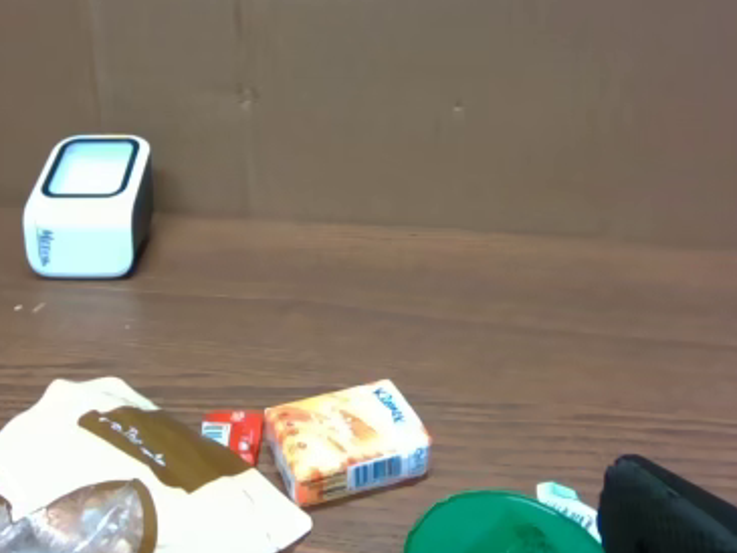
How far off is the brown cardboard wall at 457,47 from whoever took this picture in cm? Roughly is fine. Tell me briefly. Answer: 55cm.
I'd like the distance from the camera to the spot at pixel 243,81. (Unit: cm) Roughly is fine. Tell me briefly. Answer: Its depth is about 58cm.
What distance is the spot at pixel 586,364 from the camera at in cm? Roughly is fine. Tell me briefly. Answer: Somewhere near 45cm.
